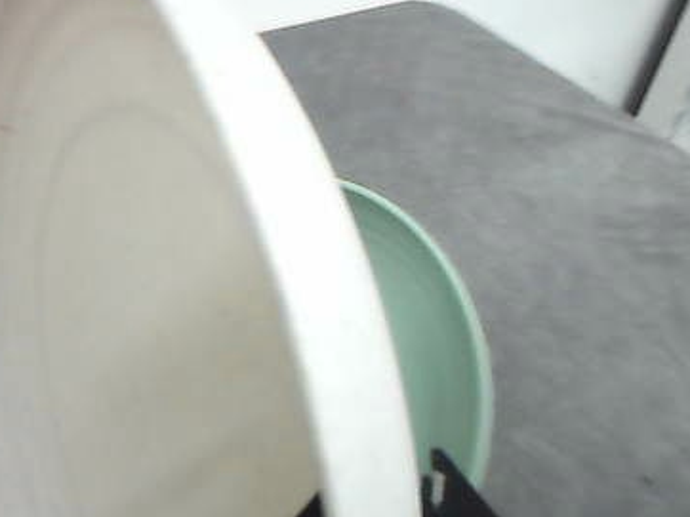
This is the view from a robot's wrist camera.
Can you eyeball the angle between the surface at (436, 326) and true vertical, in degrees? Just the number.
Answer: 5
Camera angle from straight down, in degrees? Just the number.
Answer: 50
